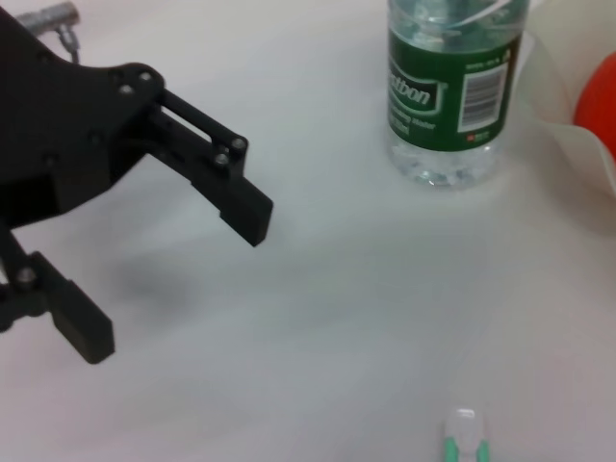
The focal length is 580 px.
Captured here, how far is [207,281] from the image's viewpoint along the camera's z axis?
276mm

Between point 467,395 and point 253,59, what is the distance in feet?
0.875

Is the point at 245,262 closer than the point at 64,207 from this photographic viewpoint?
No

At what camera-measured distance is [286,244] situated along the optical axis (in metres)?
0.286

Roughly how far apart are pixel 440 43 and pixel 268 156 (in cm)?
12.4

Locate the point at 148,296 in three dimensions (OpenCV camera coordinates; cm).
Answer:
(-7.7, 3.0, 27.3)

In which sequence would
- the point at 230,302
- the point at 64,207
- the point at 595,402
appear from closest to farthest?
1. the point at 64,207
2. the point at 595,402
3. the point at 230,302

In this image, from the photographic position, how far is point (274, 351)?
24.8 cm

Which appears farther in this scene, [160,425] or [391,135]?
[391,135]

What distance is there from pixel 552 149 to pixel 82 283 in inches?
9.87

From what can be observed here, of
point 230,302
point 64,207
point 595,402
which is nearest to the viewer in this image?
point 64,207

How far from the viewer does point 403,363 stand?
23.9 centimetres

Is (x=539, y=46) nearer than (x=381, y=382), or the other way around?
(x=381, y=382)

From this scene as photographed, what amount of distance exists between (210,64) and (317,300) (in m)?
0.209

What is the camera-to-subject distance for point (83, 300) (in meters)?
0.165

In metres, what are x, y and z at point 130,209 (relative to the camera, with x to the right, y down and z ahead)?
(-0.098, -0.012, 0.312)

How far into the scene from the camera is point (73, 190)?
0.184 m

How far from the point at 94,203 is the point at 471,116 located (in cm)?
20.0

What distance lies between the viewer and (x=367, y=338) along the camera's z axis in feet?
0.815

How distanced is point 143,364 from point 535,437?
158 millimetres

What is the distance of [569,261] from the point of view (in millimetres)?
266

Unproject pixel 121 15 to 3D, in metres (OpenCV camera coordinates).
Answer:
(-0.147, -0.166, 0.450)

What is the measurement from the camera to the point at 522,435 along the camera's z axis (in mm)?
216
